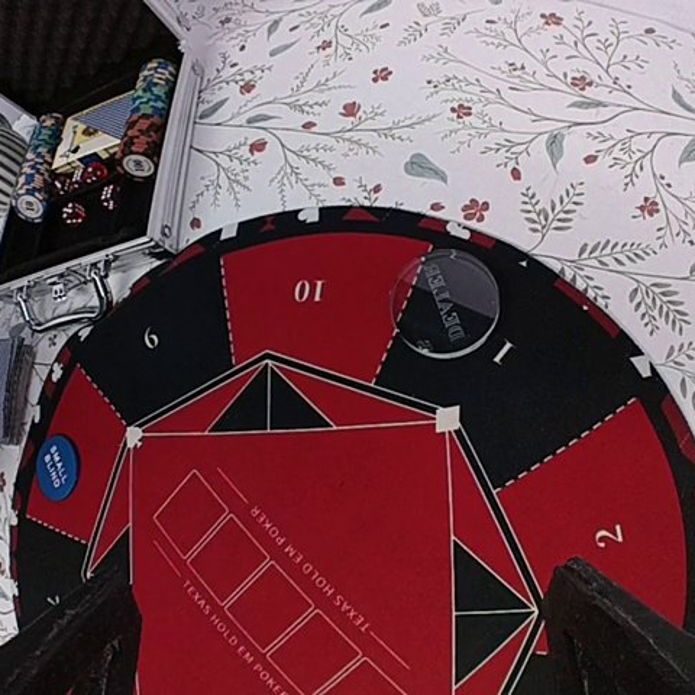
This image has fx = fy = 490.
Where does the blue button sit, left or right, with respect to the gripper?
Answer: left
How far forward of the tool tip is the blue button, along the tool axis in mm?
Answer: 192 mm
